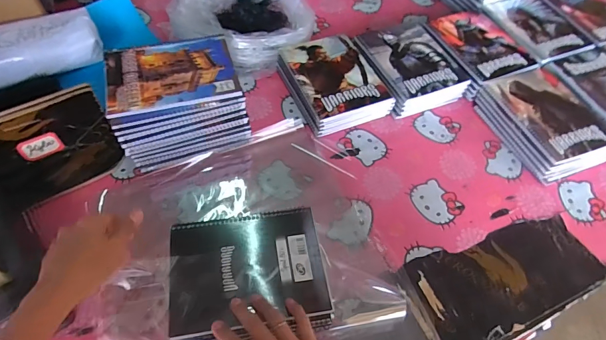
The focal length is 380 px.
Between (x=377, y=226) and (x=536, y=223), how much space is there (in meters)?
0.272

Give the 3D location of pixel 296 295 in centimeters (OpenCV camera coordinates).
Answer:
(-0.9, 15.9, 47.7)

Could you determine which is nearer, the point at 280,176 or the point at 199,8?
the point at 280,176

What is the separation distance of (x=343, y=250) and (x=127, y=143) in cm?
37.5

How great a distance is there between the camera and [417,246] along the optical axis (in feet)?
1.957

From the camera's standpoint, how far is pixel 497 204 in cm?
65.1

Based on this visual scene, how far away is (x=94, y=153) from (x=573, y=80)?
3.038 ft

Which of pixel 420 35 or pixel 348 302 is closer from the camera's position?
pixel 348 302

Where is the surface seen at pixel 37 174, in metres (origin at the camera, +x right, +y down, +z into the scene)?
(-0.443, 0.007, 0.629)

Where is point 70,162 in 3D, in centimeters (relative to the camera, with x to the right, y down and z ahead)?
(-39.8, -1.3, 64.3)

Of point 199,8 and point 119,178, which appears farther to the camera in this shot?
point 199,8

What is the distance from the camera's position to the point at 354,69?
74.0 cm

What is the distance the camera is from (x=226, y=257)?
50.7 cm

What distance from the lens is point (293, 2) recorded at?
858 mm

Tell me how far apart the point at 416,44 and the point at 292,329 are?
2.076 ft

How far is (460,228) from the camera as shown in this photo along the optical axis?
2.037 ft

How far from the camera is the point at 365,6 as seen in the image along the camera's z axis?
0.962 metres

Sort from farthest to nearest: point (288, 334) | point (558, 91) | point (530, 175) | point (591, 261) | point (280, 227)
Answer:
point (558, 91)
point (530, 175)
point (591, 261)
point (280, 227)
point (288, 334)

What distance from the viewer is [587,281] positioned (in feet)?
1.912

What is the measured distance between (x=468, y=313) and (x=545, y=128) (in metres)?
0.373

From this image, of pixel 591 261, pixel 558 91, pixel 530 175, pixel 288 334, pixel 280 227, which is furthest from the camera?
pixel 558 91

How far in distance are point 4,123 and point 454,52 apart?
809 millimetres

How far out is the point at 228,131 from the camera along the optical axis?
0.656 meters
